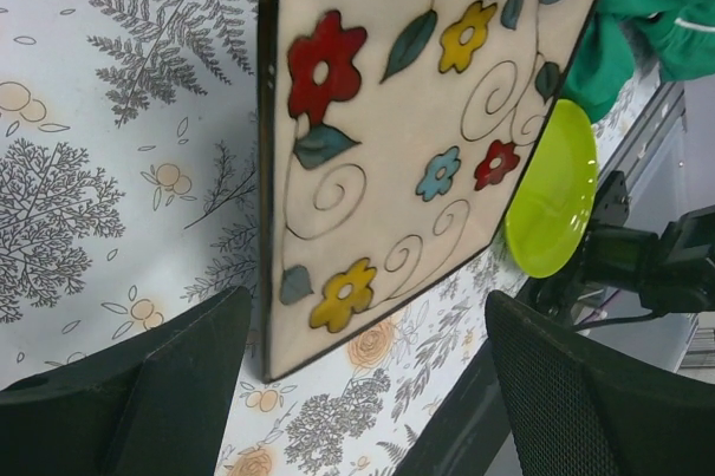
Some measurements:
### Someone sharing the camera's viewpoint is told to glance toward the green garment seen at column 691, row 1. With 12 o'clock straight ahead, should they glance nearer 9 o'clock or 3 o'clock?
3 o'clock

### The small lime green plate seen at column 547, row 216 would vanish from the frame earliest under a pan in which direction, right or left?
left

